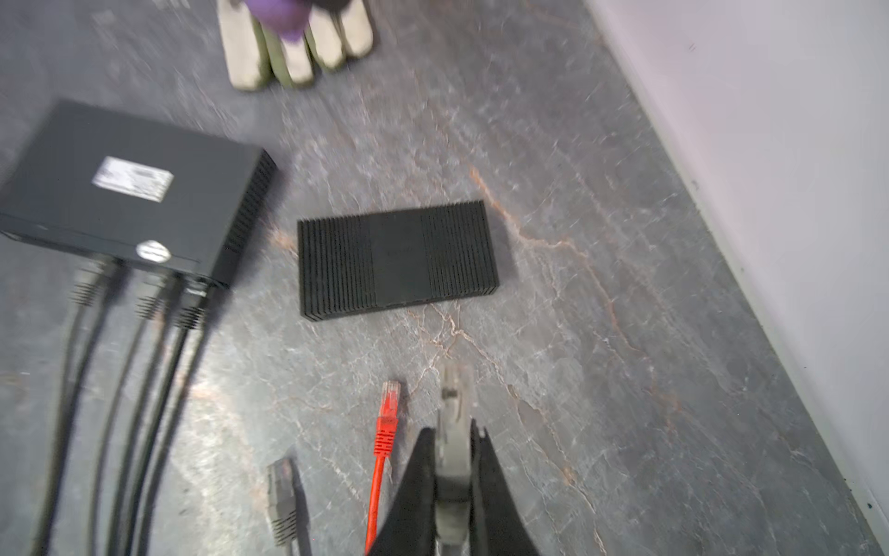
- width of the ribbed black box @ 378,261? (Unit: centimeters) Round it. Leave out the unit.
= 7
- Work out how far the red plug @ 387,421 is from the camera's viewpoint. (Unit: centimeters) Round it. Leave out the unit.
= 21
- What is the depth value of the ribbed black box @ 378,261? (Unit: centimeters) Round it. Leave out the unit.
= 22
- I need the length of the ribbed black box @ 378,261. (Unit: centimeters) Round it. Leave out the unit.
= 14
- For the log: distance between the red plug @ 387,421 and the ribbed black box @ 378,261? (Unit: centimeters) Round it. Leave out the unit.
= 10
